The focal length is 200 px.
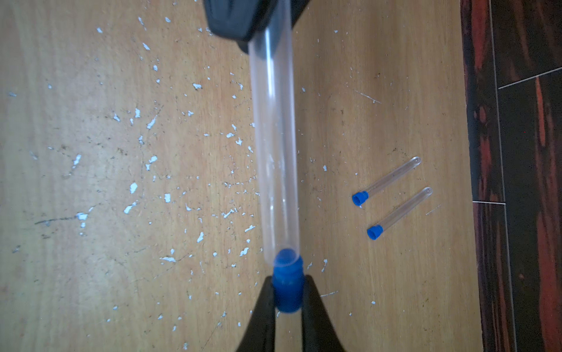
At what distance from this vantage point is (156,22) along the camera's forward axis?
200 mm

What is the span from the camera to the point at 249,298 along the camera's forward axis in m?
0.223

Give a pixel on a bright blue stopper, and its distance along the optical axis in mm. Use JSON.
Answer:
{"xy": [287, 292], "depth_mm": 83}

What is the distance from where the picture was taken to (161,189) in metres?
0.194

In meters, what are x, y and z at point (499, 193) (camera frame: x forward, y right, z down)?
(0.414, 0.453, 0.037)

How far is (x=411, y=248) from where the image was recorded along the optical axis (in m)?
0.339

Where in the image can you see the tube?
(275, 146)

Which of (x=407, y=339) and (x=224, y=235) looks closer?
(x=224, y=235)

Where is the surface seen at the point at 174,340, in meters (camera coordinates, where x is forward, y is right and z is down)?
(0.192, -0.107, 0.150)

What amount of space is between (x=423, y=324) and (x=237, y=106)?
1.471ft

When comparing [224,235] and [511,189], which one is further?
[511,189]

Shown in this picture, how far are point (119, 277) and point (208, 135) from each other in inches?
5.79

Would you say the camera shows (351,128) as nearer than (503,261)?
Yes

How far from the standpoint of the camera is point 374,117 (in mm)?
318

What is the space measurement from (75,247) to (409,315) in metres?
0.448

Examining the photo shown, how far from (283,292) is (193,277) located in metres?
0.159

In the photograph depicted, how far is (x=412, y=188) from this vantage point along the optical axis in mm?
348

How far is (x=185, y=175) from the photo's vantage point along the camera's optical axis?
20.3 centimetres

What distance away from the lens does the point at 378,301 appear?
0.301 metres
